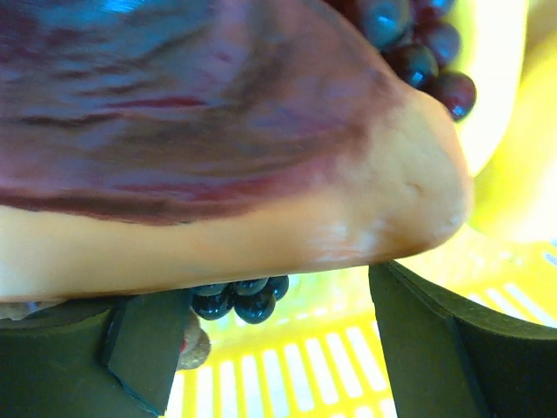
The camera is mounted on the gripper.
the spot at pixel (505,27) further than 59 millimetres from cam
yes

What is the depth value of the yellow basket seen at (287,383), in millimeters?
200 millimetres

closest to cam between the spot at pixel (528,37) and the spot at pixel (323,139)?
the spot at pixel (323,139)

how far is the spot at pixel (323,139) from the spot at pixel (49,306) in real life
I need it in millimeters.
75 millimetres

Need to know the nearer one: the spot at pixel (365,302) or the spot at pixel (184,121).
the spot at pixel (184,121)

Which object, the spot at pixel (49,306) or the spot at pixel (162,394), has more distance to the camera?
the spot at pixel (162,394)

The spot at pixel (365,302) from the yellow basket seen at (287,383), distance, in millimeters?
75 millimetres

